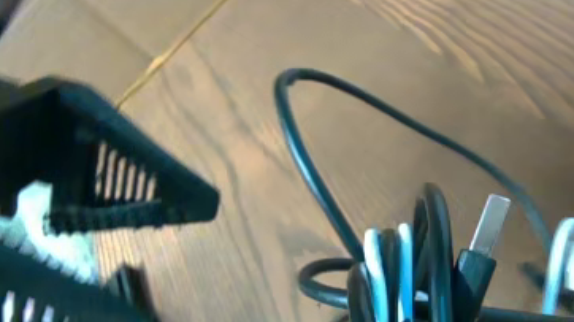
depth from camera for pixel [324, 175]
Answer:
19.1 inches, roughly.
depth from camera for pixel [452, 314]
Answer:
3.8 inches, roughly.
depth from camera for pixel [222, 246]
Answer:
20.6 inches, roughly.
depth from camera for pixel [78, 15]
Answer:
30.9 inches, roughly.
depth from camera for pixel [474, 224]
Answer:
14.0 inches, roughly.
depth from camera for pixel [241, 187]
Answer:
21.8 inches, roughly.
